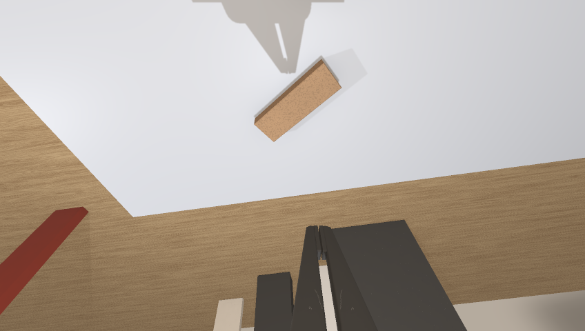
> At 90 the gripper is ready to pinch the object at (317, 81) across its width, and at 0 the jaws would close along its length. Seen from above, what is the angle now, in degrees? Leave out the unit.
42
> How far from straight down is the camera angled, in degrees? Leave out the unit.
39
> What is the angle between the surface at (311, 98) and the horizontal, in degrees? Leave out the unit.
0
